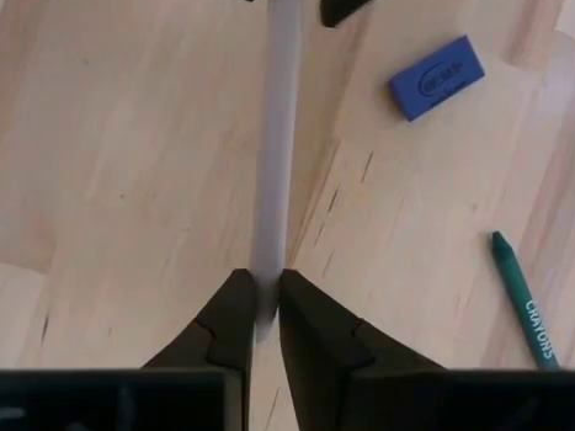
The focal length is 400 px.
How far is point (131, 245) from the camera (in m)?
0.160
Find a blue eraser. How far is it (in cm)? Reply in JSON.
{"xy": [448, 70], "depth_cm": 17.9}
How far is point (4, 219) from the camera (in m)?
0.151
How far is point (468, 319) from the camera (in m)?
0.192
